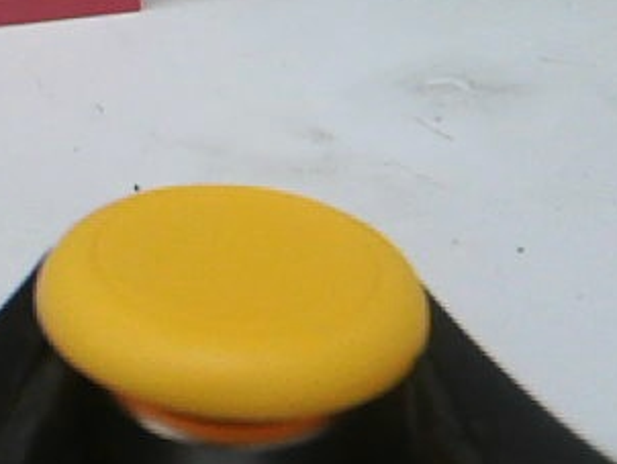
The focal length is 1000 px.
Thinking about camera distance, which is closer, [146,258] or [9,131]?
[146,258]

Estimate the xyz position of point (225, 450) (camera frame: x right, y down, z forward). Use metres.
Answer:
(-0.008, 0.019, 0.093)

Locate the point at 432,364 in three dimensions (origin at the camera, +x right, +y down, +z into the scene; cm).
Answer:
(1.1, 1.2, 9.7)

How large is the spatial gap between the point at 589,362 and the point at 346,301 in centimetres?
12.0

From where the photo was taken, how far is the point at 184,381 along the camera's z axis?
8.9cm

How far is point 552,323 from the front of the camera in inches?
8.36

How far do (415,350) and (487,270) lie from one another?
0.126m

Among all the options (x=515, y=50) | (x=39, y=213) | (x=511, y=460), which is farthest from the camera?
(x=515, y=50)

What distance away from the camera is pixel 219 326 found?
9.3 cm

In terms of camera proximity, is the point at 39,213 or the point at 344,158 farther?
the point at 344,158

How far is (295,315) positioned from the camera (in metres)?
0.096

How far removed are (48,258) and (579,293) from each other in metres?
0.143

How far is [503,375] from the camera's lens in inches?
3.82

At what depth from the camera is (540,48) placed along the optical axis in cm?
28.3

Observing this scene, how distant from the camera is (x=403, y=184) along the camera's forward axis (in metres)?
0.238

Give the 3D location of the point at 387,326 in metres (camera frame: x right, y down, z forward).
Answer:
(0.007, 0.009, 0.098)

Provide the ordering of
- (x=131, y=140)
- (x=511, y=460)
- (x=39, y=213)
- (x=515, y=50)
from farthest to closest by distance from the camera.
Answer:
(x=515, y=50), (x=131, y=140), (x=39, y=213), (x=511, y=460)

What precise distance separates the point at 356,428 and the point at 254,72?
0.180 metres

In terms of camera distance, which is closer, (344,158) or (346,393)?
(346,393)

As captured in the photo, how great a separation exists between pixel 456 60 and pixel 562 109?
0.032 m

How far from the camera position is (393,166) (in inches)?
9.56

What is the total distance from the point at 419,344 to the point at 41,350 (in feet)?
0.118

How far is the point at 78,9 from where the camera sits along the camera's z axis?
0.275 m
